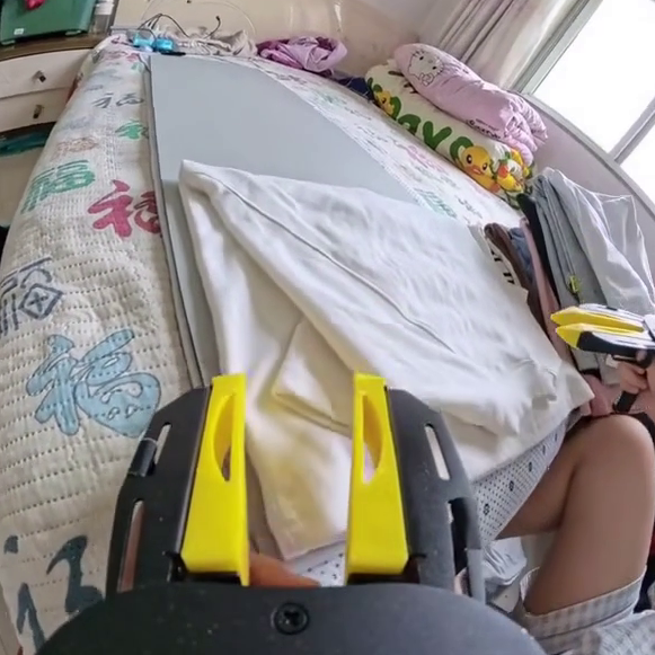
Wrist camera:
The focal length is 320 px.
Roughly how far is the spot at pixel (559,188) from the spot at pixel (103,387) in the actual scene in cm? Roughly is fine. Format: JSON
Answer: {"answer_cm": 74}
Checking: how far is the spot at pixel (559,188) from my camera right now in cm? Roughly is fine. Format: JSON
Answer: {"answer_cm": 49}
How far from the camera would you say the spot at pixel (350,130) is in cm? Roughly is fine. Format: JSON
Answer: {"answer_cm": 80}
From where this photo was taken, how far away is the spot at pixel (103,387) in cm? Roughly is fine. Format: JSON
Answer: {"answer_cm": 16}
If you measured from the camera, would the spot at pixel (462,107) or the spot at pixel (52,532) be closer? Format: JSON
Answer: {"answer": "spot at pixel (52,532)"}
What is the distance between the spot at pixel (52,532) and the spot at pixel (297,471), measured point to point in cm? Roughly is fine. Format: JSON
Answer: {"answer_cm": 14}
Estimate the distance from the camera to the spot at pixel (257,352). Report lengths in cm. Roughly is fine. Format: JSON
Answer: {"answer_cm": 21}
